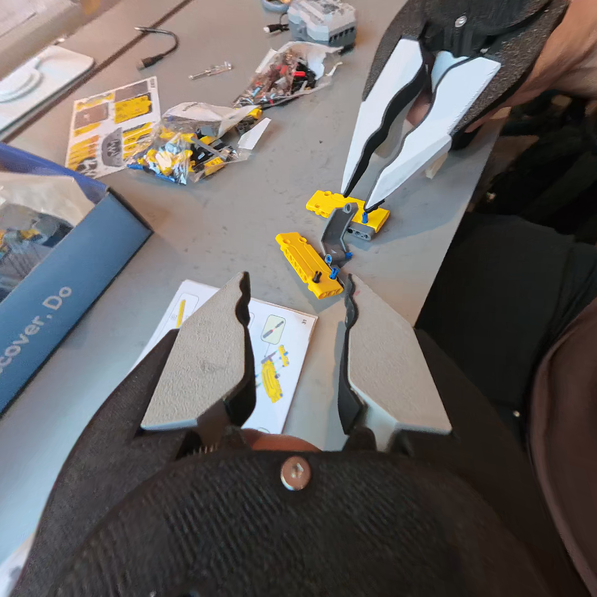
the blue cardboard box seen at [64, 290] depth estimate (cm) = 20.2
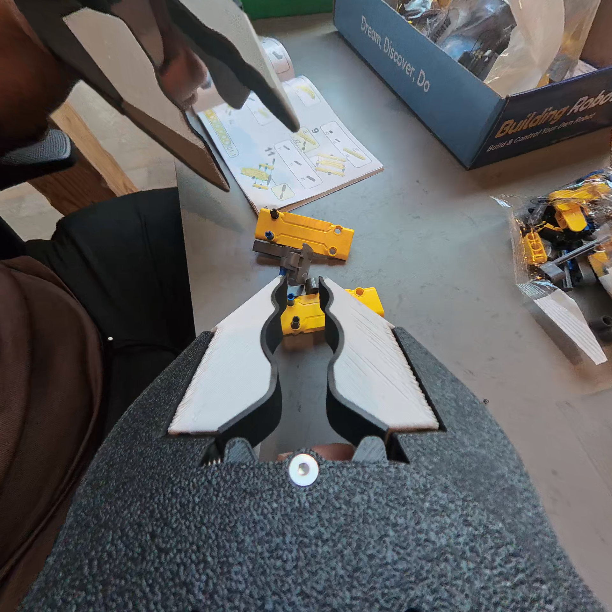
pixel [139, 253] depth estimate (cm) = 34.1
